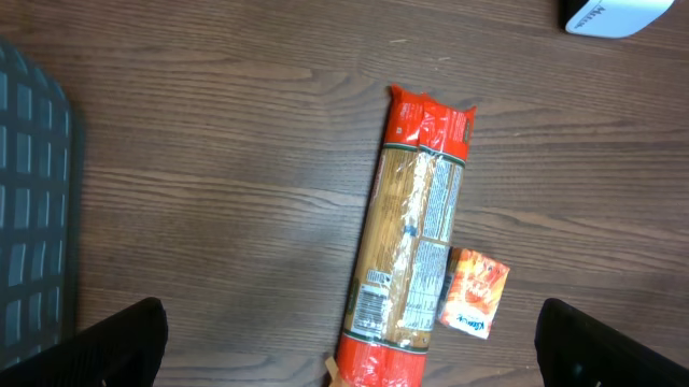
Hey, how wide's the small orange packet?
5.6 centimetres.
In this image, which is closer: the grey grid or the small orange packet?
The grey grid.
